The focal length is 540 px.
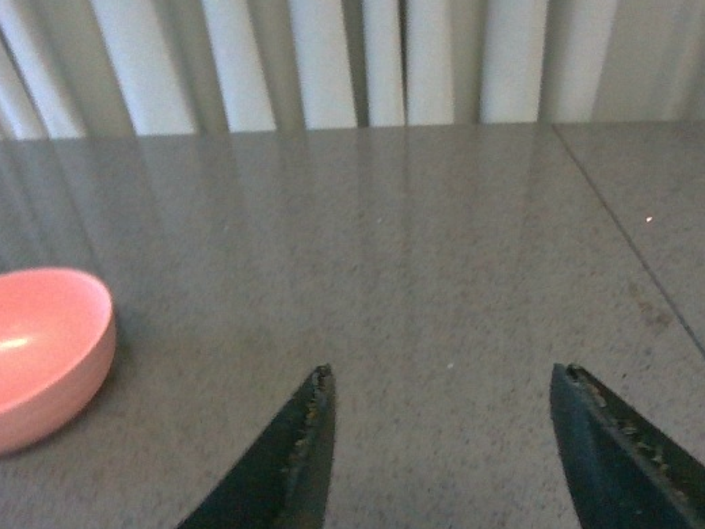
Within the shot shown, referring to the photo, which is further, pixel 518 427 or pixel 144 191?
pixel 144 191

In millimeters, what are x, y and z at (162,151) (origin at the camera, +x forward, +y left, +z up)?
(664, 231, 138)

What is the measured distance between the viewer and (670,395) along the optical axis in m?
0.318

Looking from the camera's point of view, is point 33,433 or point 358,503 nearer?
point 358,503

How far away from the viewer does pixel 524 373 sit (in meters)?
0.339

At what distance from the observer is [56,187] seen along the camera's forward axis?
0.600 meters

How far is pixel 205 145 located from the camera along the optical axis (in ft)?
2.196

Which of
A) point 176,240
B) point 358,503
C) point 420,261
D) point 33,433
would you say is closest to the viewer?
point 358,503

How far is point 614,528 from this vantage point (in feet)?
0.252

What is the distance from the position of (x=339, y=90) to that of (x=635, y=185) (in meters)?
0.357

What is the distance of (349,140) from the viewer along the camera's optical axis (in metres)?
0.659

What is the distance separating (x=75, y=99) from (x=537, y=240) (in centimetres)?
59.2

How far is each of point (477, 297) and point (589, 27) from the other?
1.318 ft

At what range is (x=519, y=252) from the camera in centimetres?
44.9

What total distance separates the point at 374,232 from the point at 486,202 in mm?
120

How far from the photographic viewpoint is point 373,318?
1.289 ft

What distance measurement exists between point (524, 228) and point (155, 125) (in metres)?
0.485

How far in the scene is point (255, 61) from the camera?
64.7 cm

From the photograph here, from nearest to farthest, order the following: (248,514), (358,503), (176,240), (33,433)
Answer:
(248,514) < (358,503) < (33,433) < (176,240)

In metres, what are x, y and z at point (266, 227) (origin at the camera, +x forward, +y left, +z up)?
(0.507, 0.080, 0.035)

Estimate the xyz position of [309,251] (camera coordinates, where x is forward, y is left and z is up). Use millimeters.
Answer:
(468, 36, 11)

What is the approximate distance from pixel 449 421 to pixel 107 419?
0.670 ft

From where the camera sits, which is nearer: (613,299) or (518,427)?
(518,427)
